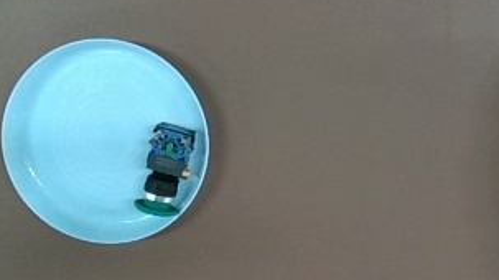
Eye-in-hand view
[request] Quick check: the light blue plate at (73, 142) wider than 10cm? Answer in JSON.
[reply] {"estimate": true}
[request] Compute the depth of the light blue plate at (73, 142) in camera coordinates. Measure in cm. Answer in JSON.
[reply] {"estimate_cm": 57.8}
